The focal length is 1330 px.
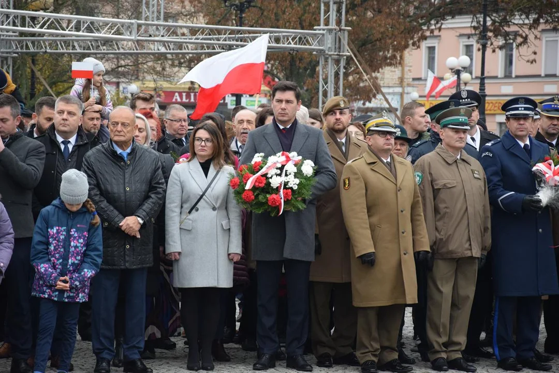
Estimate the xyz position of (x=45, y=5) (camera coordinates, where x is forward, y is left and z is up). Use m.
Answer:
(41.05, 7.24, 5.59)

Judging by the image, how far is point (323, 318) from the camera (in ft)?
39.8

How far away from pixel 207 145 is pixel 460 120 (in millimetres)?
2330

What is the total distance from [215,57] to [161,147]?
357cm

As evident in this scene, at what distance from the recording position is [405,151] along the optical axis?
13.9 metres

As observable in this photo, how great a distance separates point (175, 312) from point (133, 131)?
80.9 inches

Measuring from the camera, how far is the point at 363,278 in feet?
38.0

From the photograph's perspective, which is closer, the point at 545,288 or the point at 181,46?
the point at 545,288

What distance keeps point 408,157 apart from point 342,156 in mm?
1160

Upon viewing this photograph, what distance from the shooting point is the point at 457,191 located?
11964 millimetres

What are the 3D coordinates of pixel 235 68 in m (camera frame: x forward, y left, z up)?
(17.66, 0.58, 1.57)

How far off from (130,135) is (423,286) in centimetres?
326

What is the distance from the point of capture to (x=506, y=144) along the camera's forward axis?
12414mm

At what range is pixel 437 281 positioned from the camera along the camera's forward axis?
39.1 ft

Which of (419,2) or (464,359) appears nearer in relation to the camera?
(464,359)

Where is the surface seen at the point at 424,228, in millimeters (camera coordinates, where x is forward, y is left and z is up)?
(11788, -1286, -375)

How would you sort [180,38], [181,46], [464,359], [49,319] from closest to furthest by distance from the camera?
1. [49,319]
2. [464,359]
3. [180,38]
4. [181,46]

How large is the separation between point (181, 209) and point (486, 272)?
130 inches

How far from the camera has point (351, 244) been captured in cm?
1178

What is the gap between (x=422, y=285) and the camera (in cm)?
1264

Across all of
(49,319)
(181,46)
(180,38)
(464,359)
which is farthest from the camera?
(181,46)

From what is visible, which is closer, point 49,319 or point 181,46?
point 49,319

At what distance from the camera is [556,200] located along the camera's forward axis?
466 inches
